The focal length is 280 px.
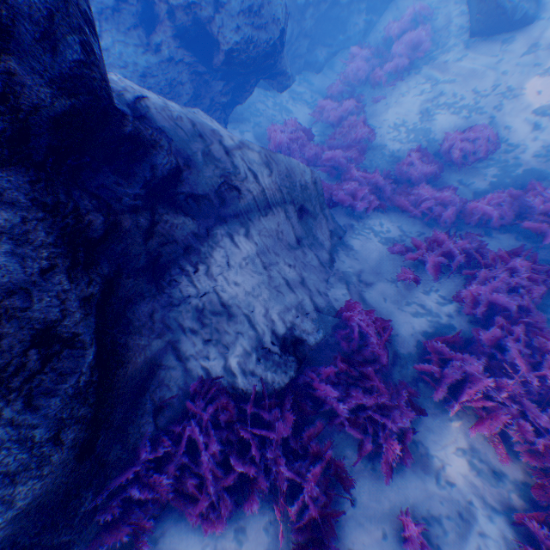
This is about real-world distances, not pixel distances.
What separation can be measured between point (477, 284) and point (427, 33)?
10.1 m

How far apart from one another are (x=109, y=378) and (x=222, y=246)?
258 cm

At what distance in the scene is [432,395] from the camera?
4.45 meters

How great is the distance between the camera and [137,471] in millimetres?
3129

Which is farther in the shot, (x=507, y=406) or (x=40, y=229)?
(x=507, y=406)

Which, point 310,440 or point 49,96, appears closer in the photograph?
point 49,96

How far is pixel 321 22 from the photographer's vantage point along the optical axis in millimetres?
11195

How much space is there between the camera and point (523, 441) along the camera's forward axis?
3967 millimetres

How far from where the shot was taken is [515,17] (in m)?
8.09

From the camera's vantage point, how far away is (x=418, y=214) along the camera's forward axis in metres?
7.21

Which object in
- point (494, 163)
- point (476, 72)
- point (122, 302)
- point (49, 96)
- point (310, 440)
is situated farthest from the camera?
point (476, 72)

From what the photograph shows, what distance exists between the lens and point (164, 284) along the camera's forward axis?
4164mm

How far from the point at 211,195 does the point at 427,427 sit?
5.03 meters

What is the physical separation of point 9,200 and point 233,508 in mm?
4020

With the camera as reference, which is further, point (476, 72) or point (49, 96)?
point (476, 72)

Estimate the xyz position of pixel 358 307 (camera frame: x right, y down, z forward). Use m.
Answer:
(1.42, 0.54, 4.65)

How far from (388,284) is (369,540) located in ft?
13.7

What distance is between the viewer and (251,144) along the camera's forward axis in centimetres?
488

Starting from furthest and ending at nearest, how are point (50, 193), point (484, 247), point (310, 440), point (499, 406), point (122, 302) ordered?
1. point (484, 247)
2. point (499, 406)
3. point (310, 440)
4. point (122, 302)
5. point (50, 193)

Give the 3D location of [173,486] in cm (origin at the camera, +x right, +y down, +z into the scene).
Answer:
(-120, 250, 325)

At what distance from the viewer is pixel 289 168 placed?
5.07 m

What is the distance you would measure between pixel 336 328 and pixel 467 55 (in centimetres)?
1044

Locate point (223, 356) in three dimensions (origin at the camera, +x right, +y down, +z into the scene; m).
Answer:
(-0.79, 1.24, 4.18)
